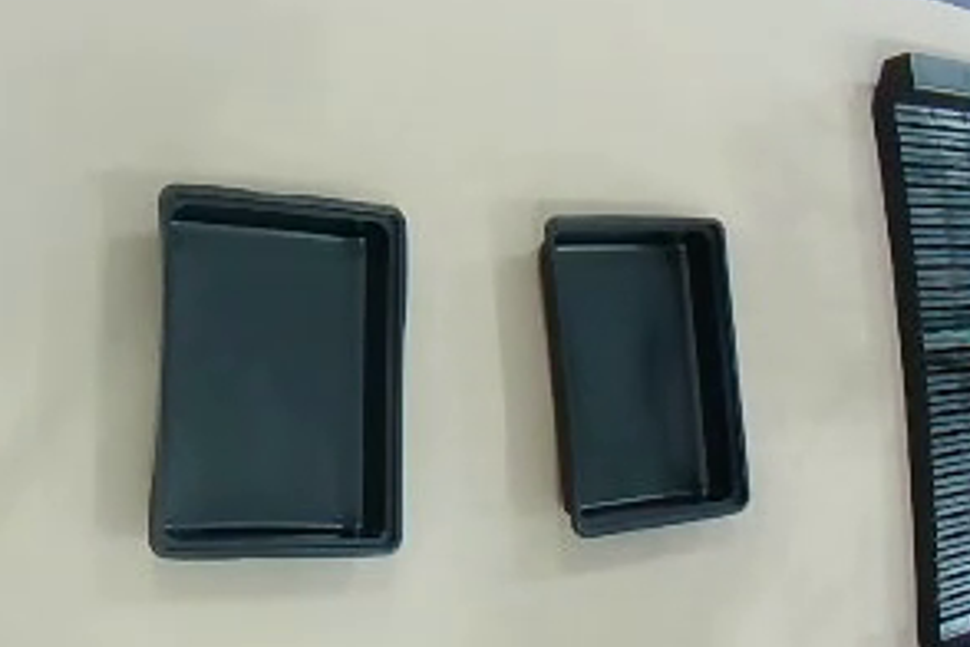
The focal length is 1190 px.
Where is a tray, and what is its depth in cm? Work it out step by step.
Location: (285, 285)
Edges: (162, 371), (399, 374)
Apparent size = √((399 - 162)² + (374 - 371)²) = 237 px
Physical size ≈ 13.0 cm
Distance from the camera = focal length × physical size / apparent size = 1190 × 13.0 / 237 = 65.3 cm
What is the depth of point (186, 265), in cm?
62.2
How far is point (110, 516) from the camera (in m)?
0.610
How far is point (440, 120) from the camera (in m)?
0.680
